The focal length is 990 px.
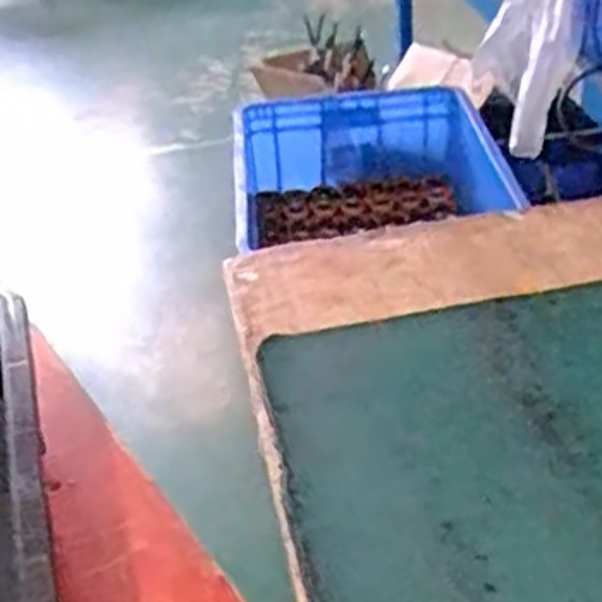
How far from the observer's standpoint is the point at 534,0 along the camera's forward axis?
1505 mm

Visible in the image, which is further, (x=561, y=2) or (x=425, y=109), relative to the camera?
(x=425, y=109)

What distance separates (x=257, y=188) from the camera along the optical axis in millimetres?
1899

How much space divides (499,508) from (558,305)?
0.590 ft

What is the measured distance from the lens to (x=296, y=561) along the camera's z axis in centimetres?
43.8

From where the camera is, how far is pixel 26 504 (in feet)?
1.393

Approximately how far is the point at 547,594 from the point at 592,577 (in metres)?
0.023

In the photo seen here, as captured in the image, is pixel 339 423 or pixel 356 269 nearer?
pixel 339 423

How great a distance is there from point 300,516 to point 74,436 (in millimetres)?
178

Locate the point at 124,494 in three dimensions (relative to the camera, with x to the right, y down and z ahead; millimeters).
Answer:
(-98, 108, 540)

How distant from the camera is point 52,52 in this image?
274.9cm

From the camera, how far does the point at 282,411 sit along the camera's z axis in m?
0.530

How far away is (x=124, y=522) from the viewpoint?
1.715ft

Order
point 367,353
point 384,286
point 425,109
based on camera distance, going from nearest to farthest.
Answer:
point 367,353
point 384,286
point 425,109

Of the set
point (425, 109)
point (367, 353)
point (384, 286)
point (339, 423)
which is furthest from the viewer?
point (425, 109)

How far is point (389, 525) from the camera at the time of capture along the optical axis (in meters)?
0.456

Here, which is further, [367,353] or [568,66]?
[568,66]

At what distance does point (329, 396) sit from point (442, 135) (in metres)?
1.382

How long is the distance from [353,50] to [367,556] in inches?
70.27

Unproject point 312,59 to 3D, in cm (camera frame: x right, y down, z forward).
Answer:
(2.2, -49.8, 210.6)

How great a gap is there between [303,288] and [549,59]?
0.933 meters

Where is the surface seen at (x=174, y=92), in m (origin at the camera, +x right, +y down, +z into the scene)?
(-0.357, -0.585, 2.837)

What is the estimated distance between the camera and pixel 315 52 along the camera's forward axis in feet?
6.963
